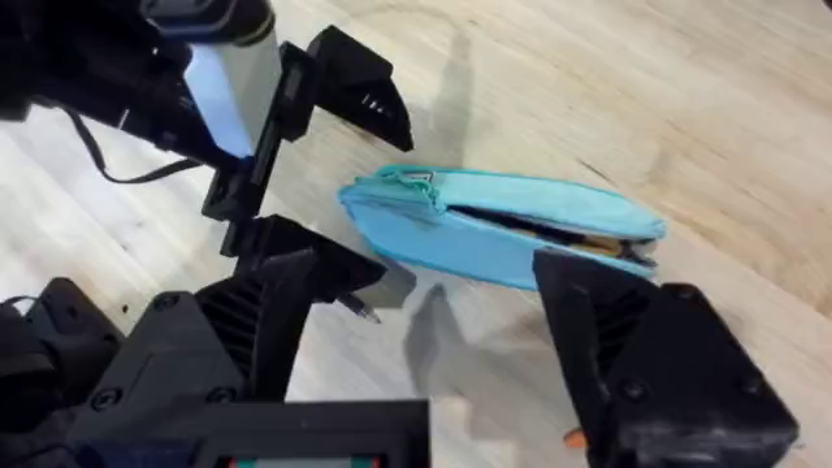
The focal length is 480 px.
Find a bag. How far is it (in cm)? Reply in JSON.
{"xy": [460, 221], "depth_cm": 33.2}
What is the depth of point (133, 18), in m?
0.22
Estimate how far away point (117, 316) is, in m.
0.46
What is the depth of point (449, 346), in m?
0.39
